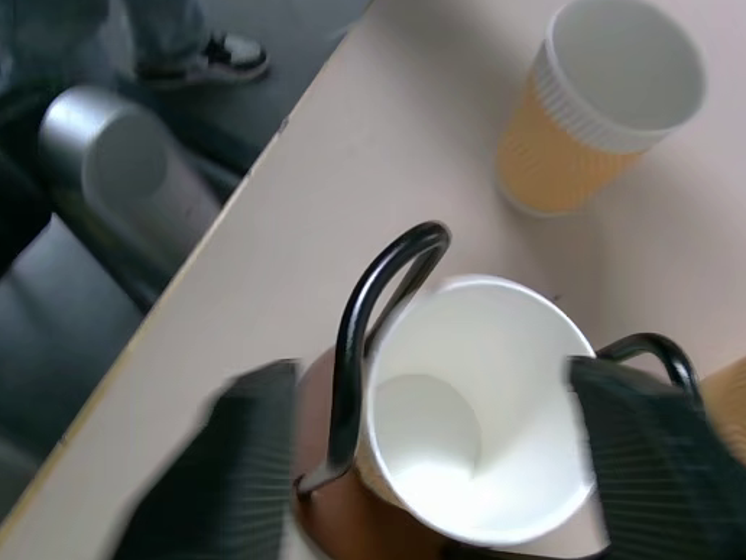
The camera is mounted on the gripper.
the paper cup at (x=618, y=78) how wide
About 62 millimeters, judging by the image.

